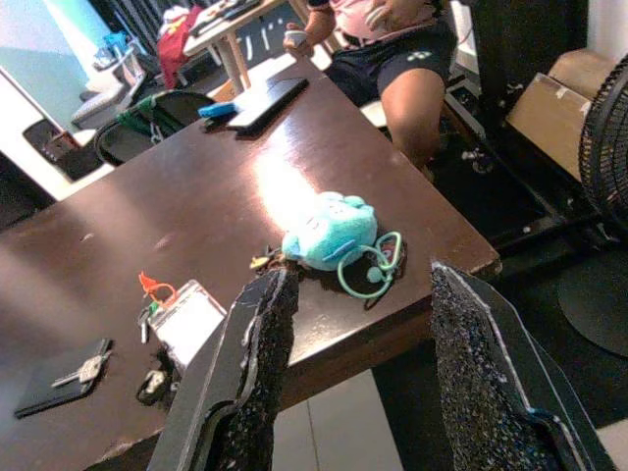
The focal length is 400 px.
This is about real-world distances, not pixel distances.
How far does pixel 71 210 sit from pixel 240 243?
555 millimetres

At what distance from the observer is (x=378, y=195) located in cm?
37.7

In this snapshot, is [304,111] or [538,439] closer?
[538,439]

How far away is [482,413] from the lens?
7.5cm

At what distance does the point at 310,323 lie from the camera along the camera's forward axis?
0.303 metres

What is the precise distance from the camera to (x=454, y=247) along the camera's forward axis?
0.293 m

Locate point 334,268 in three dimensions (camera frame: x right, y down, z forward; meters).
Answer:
(0.014, 0.027, 0.321)

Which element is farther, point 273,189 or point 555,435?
point 273,189

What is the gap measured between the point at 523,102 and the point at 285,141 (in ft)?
2.642

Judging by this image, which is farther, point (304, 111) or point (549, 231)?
point (549, 231)

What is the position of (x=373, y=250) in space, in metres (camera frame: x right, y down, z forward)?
(0.045, 0.013, 0.318)

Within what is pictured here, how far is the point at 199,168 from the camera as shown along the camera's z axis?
2.058 ft

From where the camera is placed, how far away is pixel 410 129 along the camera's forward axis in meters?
0.936

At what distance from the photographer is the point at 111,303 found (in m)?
0.454

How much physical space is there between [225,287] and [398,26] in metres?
0.910

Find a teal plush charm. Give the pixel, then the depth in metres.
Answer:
(333, 231), 0.310 metres

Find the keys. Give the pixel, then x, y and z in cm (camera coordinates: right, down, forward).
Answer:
(267, 261), at (-4.7, 2.5, 37.6)

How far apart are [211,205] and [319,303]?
264mm

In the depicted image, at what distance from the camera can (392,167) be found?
1.311 feet
